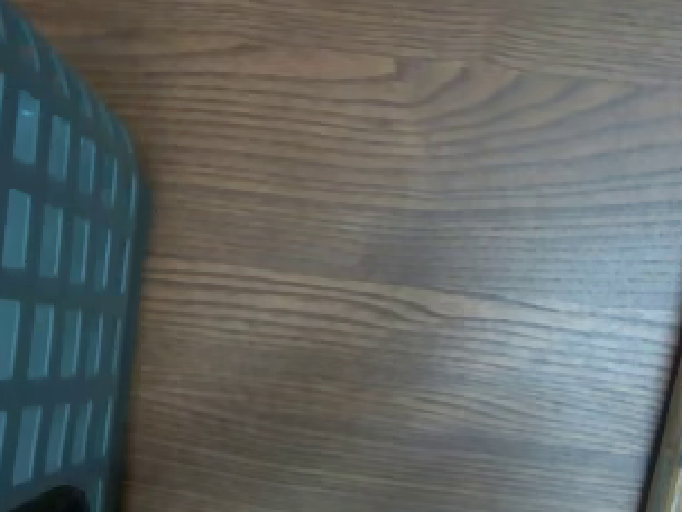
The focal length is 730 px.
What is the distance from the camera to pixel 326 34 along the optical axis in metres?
0.40

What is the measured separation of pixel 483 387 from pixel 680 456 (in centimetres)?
9.9

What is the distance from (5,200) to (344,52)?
0.20 metres

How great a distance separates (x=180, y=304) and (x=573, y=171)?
21.4 centimetres

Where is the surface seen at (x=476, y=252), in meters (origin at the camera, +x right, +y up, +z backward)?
(0.070, 0.002, -0.369)

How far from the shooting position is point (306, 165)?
0.39 metres

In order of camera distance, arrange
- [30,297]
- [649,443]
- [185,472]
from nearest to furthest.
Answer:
[30,297]
[649,443]
[185,472]

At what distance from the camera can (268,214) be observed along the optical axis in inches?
15.44

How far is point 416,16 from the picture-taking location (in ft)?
1.30

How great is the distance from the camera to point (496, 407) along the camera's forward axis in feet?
1.17

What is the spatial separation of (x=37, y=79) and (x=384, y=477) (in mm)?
229

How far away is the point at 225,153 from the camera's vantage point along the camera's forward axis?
1.317 feet

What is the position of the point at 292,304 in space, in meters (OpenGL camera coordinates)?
(-0.023, -0.025, -0.382)

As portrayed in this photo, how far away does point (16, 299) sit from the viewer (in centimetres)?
26.3

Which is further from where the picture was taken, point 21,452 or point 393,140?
point 393,140

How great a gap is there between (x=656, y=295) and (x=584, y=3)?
0.16m

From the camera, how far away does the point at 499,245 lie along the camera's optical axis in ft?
1.21

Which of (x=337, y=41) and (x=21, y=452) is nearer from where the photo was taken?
(x=21, y=452)

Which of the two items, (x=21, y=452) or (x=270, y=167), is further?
(x=270, y=167)

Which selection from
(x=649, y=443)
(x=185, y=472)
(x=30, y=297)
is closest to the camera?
(x=30, y=297)

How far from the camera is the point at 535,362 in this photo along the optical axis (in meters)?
0.35

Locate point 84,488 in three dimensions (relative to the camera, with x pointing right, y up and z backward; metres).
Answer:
(-0.107, -0.099, -0.328)

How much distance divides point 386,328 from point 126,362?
128 millimetres
